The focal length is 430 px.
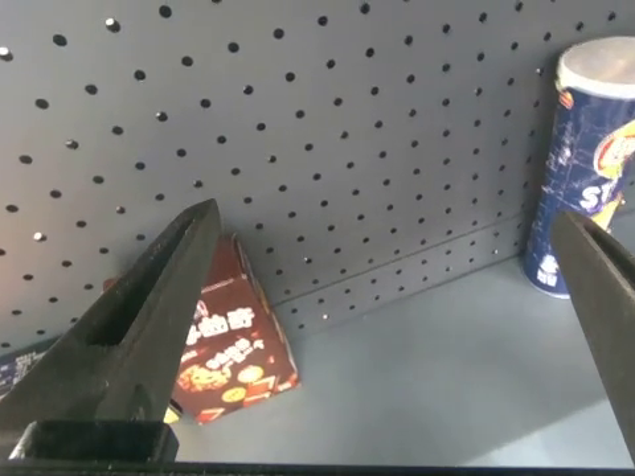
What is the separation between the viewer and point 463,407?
321mm

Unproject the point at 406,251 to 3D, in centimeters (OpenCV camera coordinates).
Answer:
(7.5, 1.2, 36.0)

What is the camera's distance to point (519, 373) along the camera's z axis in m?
0.334

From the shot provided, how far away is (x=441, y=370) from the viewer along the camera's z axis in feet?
1.134

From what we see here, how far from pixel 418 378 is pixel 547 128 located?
0.220m

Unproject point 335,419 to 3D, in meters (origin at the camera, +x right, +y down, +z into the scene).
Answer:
(0.015, 0.139, 0.330)

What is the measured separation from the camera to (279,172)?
28.4cm

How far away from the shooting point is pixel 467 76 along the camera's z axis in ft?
0.904

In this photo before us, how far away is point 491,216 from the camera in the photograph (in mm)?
365

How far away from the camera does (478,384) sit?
333mm

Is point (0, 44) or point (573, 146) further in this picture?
point (573, 146)

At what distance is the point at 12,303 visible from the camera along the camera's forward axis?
11.23 inches

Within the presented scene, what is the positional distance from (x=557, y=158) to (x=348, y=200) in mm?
149

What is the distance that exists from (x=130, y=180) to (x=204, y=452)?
207mm

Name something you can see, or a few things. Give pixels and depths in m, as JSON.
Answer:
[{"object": "brown biscuit box", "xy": [224, 345], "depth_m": 0.294}]

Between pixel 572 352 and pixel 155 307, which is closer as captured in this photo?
pixel 155 307

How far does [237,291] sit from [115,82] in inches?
5.06

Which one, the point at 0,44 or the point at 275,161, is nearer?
the point at 0,44
